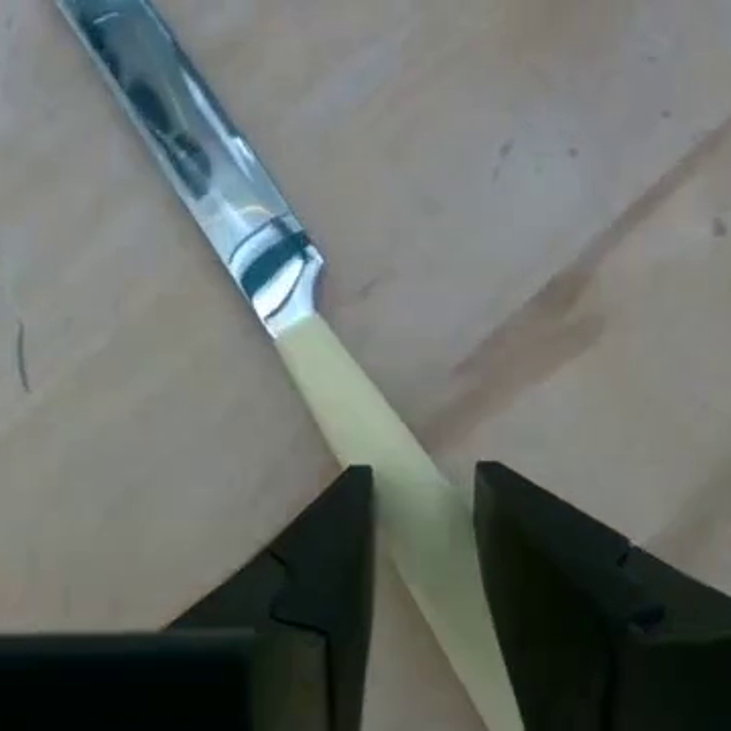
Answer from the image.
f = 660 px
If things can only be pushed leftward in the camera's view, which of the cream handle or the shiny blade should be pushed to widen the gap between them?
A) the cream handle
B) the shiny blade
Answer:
B
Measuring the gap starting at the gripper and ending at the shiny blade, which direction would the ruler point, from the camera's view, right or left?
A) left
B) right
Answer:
A
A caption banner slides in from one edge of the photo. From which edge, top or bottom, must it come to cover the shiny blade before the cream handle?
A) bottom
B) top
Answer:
B
